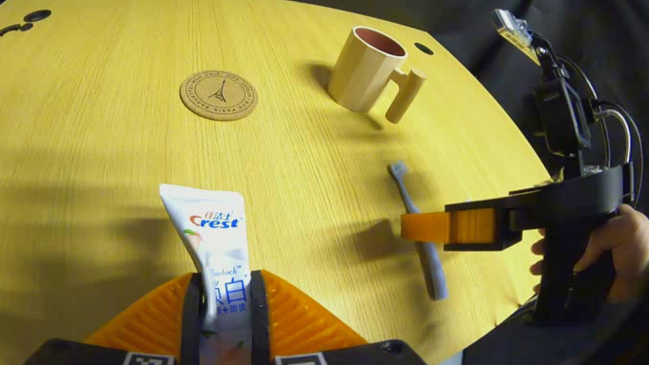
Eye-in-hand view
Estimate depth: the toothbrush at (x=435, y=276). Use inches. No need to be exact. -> 11
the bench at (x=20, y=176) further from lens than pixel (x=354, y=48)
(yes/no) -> no
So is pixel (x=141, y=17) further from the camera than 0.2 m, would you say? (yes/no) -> yes
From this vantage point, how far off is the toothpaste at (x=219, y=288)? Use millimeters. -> 120
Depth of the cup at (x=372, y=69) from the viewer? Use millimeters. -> 340
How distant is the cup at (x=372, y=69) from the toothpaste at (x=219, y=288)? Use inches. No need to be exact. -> 12
